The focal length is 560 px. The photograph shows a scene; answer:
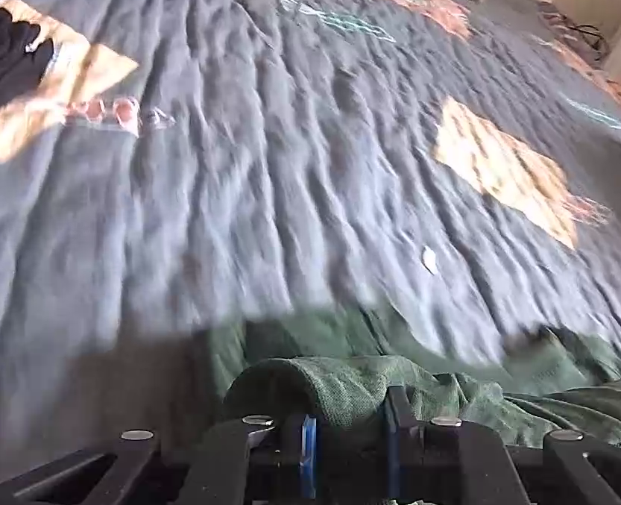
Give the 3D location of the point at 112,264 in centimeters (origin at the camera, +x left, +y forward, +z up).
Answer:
(11.5, 31.1, -0.7)

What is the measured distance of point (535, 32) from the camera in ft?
3.928

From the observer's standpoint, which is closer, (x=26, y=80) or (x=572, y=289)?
(x=26, y=80)

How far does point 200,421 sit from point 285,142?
10.74 inches

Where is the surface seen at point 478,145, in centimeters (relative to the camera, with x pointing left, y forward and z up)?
(-19.7, 62.7, 12.6)

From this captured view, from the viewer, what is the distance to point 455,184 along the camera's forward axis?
539 mm

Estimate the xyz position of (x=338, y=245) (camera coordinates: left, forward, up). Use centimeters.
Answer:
(-2.0, 40.4, 0.5)

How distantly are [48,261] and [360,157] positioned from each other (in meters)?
0.296

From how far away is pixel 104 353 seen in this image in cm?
27.0

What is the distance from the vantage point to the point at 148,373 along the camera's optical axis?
10.72 inches

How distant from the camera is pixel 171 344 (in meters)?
0.290

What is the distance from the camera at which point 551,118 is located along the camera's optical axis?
80.0 cm

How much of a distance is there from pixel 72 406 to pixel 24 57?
0.895 ft

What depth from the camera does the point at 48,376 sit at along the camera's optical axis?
0.813 feet

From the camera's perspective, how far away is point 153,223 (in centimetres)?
34.6

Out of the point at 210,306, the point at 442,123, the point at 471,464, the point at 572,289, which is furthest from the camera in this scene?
the point at 442,123

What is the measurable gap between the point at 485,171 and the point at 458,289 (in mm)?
216

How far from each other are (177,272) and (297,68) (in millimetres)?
333

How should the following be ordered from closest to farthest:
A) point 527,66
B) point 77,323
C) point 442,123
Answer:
point 77,323
point 442,123
point 527,66

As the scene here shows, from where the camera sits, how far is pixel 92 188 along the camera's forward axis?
0.345m

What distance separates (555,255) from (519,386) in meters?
0.208

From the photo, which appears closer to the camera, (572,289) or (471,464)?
(471,464)
